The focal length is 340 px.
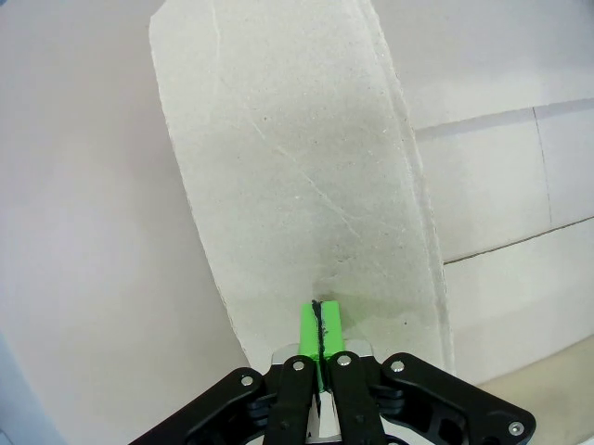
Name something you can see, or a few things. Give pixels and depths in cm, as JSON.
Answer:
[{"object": "table", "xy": [83, 232], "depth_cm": 24.6}, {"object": "box", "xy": [501, 176], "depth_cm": 20.4}]

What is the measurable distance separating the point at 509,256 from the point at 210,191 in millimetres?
212

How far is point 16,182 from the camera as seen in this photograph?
245 millimetres

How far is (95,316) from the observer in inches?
10.39

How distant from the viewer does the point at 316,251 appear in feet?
0.516

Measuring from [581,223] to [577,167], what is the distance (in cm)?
4.7

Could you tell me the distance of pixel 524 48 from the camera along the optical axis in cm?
18.0

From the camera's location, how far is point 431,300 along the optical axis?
0.502 ft

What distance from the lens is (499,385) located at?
0.230m

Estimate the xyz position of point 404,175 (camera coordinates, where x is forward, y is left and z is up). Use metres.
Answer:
(0.142, -0.048, 0.023)

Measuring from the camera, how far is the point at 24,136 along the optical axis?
0.234 m

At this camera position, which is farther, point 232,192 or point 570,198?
point 570,198

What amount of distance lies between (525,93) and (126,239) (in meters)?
0.322

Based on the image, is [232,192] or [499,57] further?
[499,57]

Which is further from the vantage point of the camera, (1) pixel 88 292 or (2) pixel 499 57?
(1) pixel 88 292

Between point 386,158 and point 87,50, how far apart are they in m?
0.249

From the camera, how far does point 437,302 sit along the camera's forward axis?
6.03 inches

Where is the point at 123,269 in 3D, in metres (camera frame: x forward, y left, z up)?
(0.249, 0.140, -0.034)
